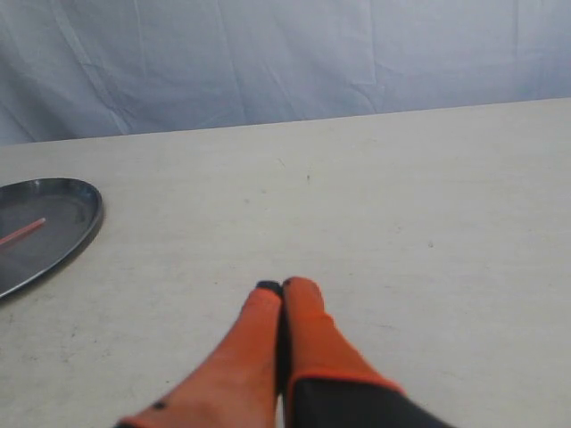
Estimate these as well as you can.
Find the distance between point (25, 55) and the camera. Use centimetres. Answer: About 85.4 cm
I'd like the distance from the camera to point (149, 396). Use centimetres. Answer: About 31.4 cm
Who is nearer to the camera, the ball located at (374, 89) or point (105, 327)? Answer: I don't see any ball in this image.
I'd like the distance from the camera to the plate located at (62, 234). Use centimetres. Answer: About 51.0 cm
